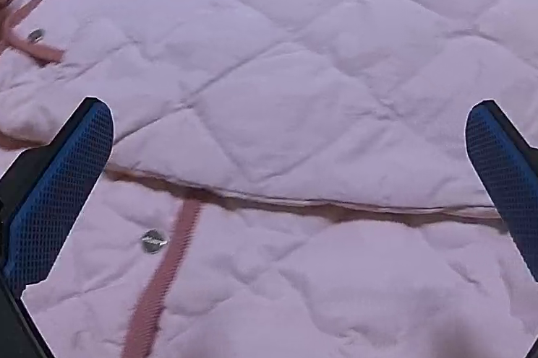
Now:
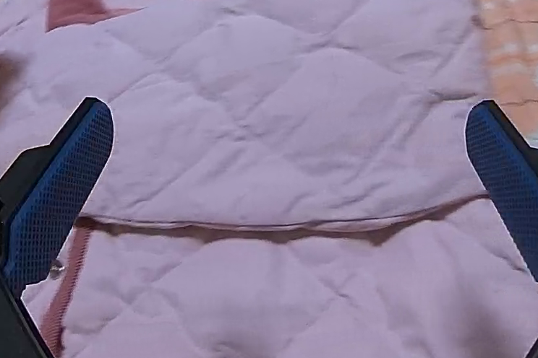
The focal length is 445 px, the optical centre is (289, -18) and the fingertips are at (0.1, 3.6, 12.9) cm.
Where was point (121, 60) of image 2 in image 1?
[247, 25]
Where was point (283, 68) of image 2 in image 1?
[426, 51]
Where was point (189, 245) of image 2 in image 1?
[319, 224]
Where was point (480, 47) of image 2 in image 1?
out of view
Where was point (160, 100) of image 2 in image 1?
[297, 71]
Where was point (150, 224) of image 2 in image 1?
[282, 200]
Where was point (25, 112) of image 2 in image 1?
[131, 70]
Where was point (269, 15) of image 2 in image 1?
out of view
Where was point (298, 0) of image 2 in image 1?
out of view
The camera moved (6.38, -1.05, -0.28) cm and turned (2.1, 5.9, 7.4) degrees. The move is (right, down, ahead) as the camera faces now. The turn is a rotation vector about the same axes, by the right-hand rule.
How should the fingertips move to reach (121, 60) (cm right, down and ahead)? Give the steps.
Same point in image 1: (247, 25)
Lens distortion: too large to triangulate
Estimated depth ≈ 28.8 cm
Right of the camera ≈ -11.5 cm
Down from the camera ≈ 5.4 cm
From the fingertips = (right, down, depth) − fingertips = (-11.5, 5.4, 28.8) − (0.1, 3.6, 12.9) = (-11.6, 1.8, 15.9) cm
Would closing now pinch that exact spot? no
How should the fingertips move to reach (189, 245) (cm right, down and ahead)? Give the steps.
Same point in image 1: (319, 224)
Lens distortion: too large to triangulate
Estimated depth ≈ 20.3 cm
Right of the camera ≈ -5.3 cm
Down from the camera ≈ 14.1 cm
From the fingertips = (right, down, depth) − fingertips = (-5.3, 14.1, 20.3) − (0.1, 3.6, 12.9) = (-5.4, 10.5, 7.4) cm
Would closing now pinch that exact spot? no
